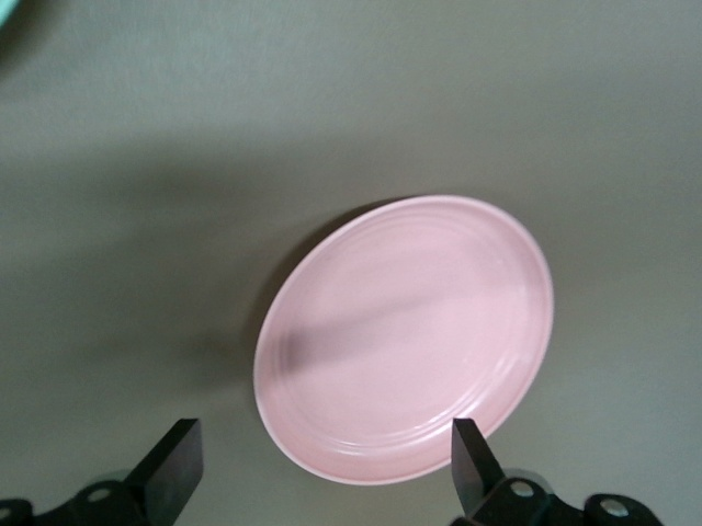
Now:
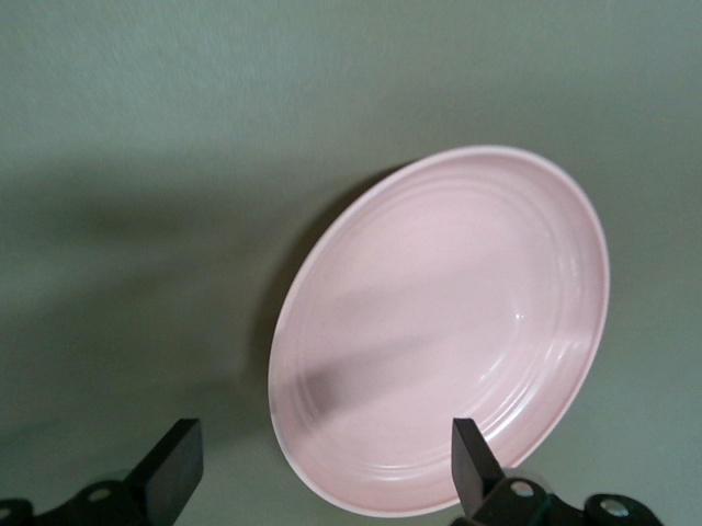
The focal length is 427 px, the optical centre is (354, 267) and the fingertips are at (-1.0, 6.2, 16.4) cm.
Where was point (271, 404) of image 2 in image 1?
[256, 355]
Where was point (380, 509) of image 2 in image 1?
[336, 474]
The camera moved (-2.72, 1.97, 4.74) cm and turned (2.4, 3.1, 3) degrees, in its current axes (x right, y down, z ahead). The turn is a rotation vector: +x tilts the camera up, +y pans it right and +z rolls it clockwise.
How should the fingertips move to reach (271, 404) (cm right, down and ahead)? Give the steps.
Same point in image 1: (256, 355)
Lens distortion: small
Without the rotation = (256, 355) rotated by (-2.4, -3.1, -3) degrees = (236, 381)
Parallax in x = 236 - 271 = -35 px
Pixels from centre = 236 - 354 = -118 px
Depth = (focal length * move right - pixels from centre * move ahead) / parallax = (427 * (-2.72) - (-118) * 4.74) / (-35) = (-1161.44 - (-559.32)) / (-35) = -602.12 / (-35) = 17.2 cm
Right of the camera = (x - centre x) * depth / focal length = (271 - 354) * 17.2 / 427 = -3.3 cm
Down from the camera = (y - centre y) * depth / focal length = (404 - 267) * 17.2 / 427 = 5.5 cm
From the fingertips = (right, down, depth) - fingertips = (-3.3, 5.5, 17.2) - (-1.0, 6.2, 16.4) = (-2.3, -0.7, 0.8) cm
Between the fingers? maybe
